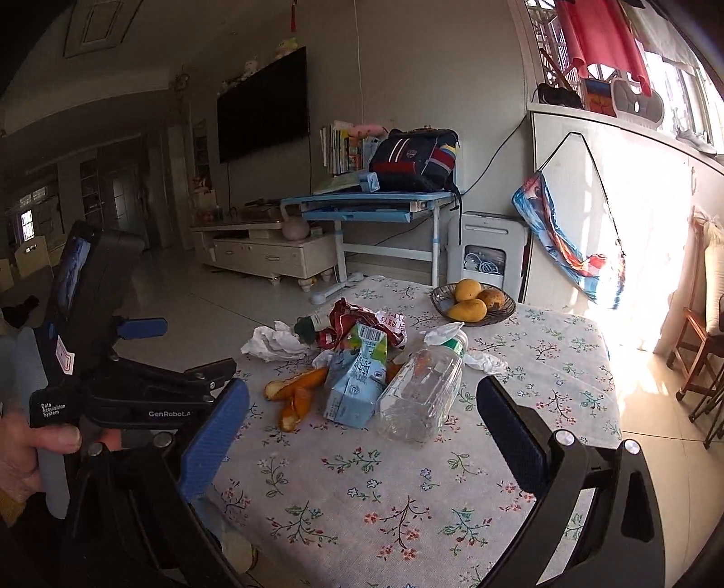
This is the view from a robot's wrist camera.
Operator: Tell me which of the peels at <299, 392> and the bottle at <421, 394> is more distant from the lens. Return JSON.
Robot: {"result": "peels"}
Operator: Tell me which of the carton at <358, 385> and the spot at pixel <503, 506> is more distant from the lens. Return JSON.
Robot: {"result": "carton at <358, 385>"}
Operator: Tell me which of the spot at pixel <135, 293> and the spot at pixel <564, 196> is more distant from the lens. Return JSON.
Robot: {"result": "spot at pixel <135, 293>"}
Operator: Tell me which of the spot at pixel <373, 510> and the spot at pixel <315, 78> is more distant from the lens. Return JSON.
Robot: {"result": "spot at pixel <315, 78>"}
Operator: Tell me which of the spot at pixel <227, 525> and the spot at pixel <512, 154> is more distant from the lens. Return JSON.
Robot: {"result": "spot at pixel <512, 154>"}
Operator: So how far is the bottle at <421, 394> from the peels at <299, 392> in centimetres? Return JSON.
Robot: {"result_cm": 12.5}
Operator: Let me check the distance from the spot at pixel <373, 510> to the carton at <358, 385>. [centimetres] Return JSON.
Robot: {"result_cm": 11.5}
